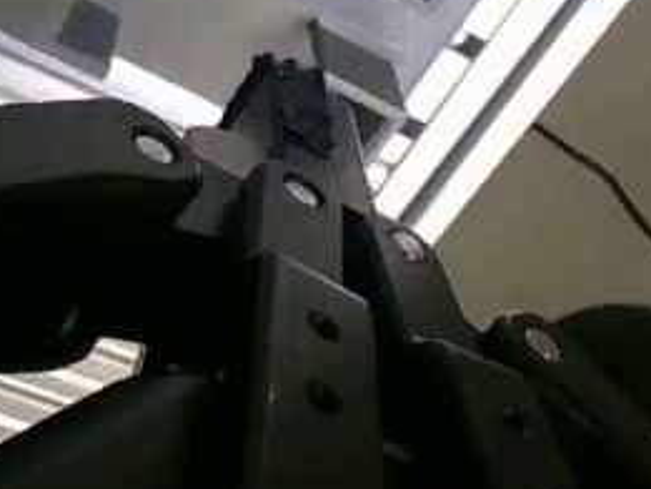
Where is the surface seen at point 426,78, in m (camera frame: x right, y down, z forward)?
(0.038, -0.062, 0.369)

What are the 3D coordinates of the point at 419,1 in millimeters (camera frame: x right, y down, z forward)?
(32, -83, 334)

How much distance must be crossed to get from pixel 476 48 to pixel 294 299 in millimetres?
290

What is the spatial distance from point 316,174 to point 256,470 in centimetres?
6.5

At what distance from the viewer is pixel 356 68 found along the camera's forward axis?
13.01 inches

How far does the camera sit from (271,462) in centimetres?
7.4

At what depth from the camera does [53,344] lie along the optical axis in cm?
10.3

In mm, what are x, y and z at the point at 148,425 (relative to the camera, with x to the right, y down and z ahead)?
(-15, 15, 82)

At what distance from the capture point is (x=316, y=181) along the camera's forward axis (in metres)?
0.12

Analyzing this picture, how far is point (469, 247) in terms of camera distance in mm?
1434

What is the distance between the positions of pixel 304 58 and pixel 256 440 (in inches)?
11.37

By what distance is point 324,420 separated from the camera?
8.1cm

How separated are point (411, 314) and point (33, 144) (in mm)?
44

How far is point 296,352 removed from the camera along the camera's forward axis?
0.286 ft

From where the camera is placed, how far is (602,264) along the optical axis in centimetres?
148.6

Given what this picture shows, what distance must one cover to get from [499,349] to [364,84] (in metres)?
0.22

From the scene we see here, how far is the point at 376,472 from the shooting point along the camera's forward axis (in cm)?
8.0

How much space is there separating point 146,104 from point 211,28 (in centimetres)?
4.4
